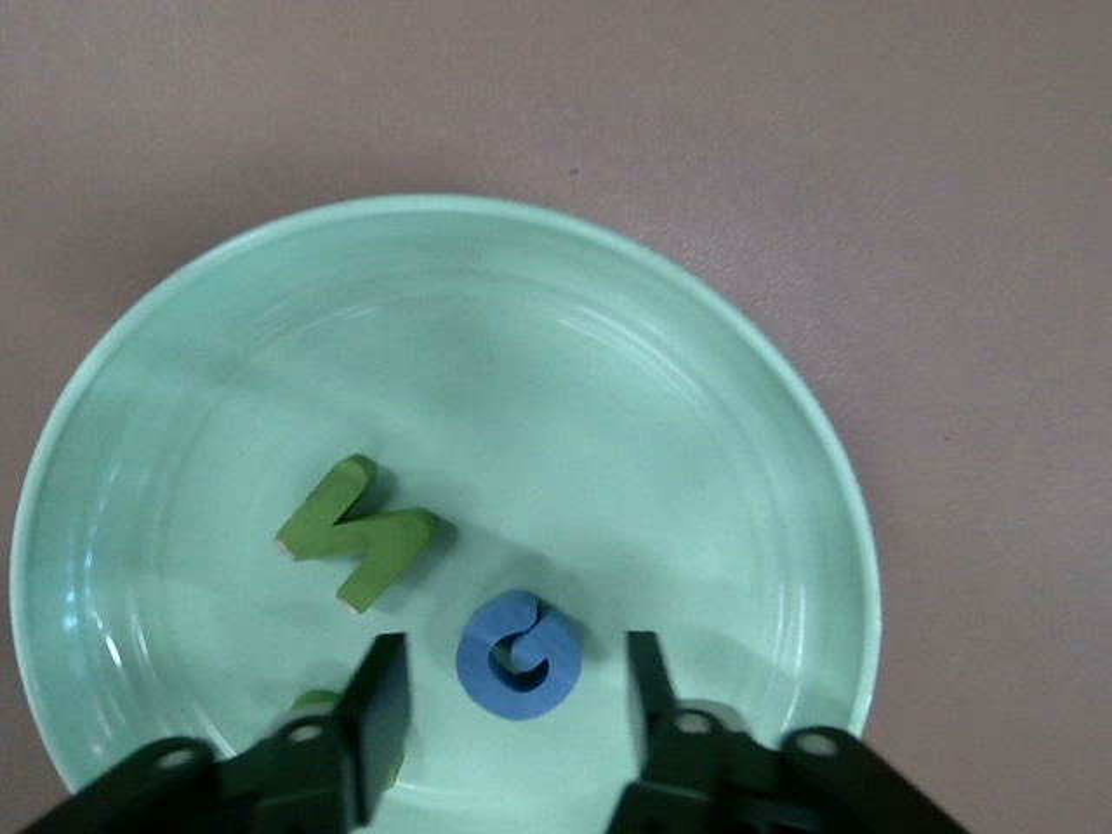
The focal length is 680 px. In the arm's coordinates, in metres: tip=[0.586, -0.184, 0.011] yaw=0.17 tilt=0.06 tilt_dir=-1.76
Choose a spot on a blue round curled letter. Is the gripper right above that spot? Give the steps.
Blue round curled letter: pixel (518, 655)
Where the gripper would land: (517, 653)
Error right in the picture ~ 0.001 m
Error up in the picture ~ -0.001 m
Picture right, in the arm's axes = (cos(yaw), sin(yaw)) = (cos(0.17), sin(0.17)) = (0.986, 0.169)
Picture up, in the arm's axes = (-sin(yaw), cos(yaw)) = (-0.169, 0.986)
Move = error right * picture right + error up * picture up = 0.001 * (0.986, 0.169) + (-0.001) * (-0.169, 0.986) = (0.001, -0.001) m
Target = tip + move = (0.586, -0.184) + (0.001, -0.001) = (0.587, -0.185) m
Length of the move = sqrt(0.001**2 + (-0.001)**2) = 0.001 m
Lined up (within 0.02 m)? 0.001 < 0.02, so yes
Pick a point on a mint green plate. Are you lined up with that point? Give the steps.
Mint green plate: pixel (628, 461)
Where the gripper would land: (517, 653)
Error right in the picture ~ 0.029 m
Error up in the picture ~ 0.048 m
Picture right, in the arm's axes = (cos(yaw), sin(yaw)) = (cos(0.17), sin(0.17)) = (0.986, 0.169)
Picture up, in the arm's axes = (-sin(yaw), cos(yaw)) = (-0.169, 0.986)
Move = error right * picture right + error up * picture up = 0.029 * (0.986, 0.169) + 0.048 * (-0.169, 0.986) = (0.020, 0.052) m
Target = tip + move = (0.586, -0.184) + (0.020, 0.052) = (0.606, -0.132) m
Length of the move = sqrt(0.020**2 + 0.052**2) = 0.056 m
Lined up (within 0.02 m)? 0.056 >= 0.02, so no
